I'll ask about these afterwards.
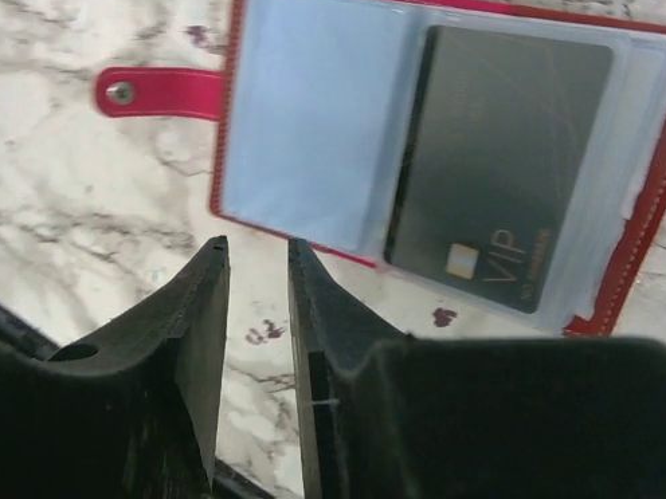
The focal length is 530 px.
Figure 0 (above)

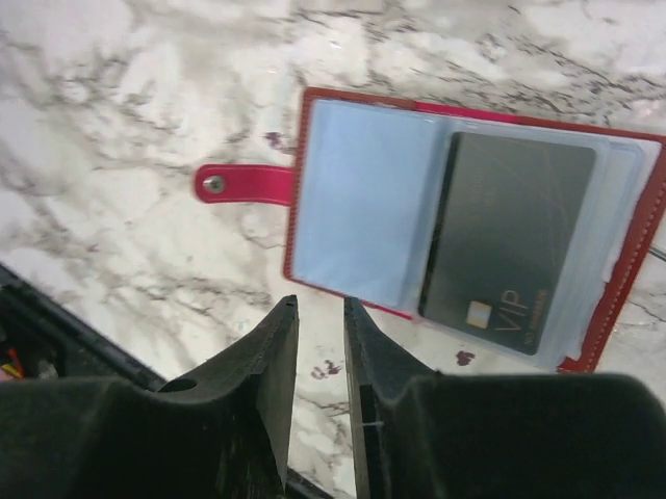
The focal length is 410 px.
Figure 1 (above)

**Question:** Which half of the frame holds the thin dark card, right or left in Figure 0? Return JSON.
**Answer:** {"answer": "right"}

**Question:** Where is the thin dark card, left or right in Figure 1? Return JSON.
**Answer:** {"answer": "right"}

